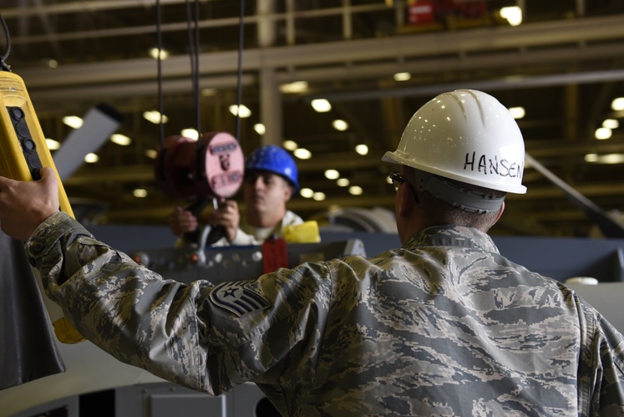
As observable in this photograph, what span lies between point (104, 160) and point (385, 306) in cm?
1711

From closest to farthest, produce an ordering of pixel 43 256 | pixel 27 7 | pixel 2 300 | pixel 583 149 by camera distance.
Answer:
pixel 43 256, pixel 2 300, pixel 27 7, pixel 583 149

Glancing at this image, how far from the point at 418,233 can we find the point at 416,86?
9.50 metres

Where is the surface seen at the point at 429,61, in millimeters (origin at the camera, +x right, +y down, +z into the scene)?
(1598, -1998, 10852)

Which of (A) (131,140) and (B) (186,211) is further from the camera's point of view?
(A) (131,140)

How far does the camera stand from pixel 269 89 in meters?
10.7

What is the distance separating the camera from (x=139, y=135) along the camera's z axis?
52.1 feet

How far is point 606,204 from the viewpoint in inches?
816

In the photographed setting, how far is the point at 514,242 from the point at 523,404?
13.1ft

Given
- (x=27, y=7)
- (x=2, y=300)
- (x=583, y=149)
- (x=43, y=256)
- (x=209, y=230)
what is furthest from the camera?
(x=583, y=149)

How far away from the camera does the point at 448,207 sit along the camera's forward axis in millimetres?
1576

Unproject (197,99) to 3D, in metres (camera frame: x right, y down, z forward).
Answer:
(-0.48, -0.46, 3.33)

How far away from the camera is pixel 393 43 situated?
10429mm

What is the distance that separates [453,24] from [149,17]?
536 cm

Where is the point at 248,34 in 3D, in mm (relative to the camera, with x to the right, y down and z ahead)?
(-968, -2647, 12087)

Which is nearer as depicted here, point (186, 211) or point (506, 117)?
point (506, 117)

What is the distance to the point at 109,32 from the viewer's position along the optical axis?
38.4 feet

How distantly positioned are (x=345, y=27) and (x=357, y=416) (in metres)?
10.1

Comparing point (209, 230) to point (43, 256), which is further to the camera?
point (209, 230)

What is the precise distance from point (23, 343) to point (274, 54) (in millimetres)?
9336

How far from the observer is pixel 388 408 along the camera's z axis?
133 cm

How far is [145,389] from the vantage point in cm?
304

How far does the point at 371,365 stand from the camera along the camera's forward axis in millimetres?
1340
